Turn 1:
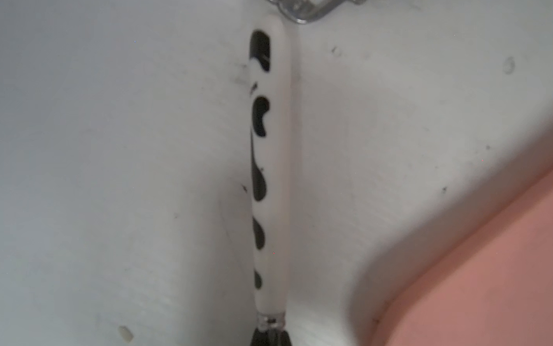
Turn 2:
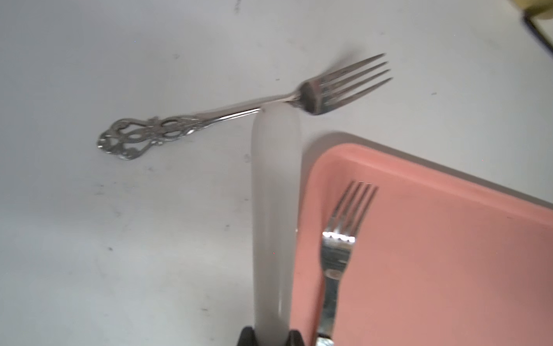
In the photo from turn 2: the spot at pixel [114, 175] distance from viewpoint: 7 in
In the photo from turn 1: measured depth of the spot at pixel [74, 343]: 3 in
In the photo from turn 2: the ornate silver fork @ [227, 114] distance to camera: 8 in
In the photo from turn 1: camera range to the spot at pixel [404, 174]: 4 in
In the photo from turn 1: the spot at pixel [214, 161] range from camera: 4 in
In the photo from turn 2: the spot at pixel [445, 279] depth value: 8 in
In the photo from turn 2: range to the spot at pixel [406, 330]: 8 in
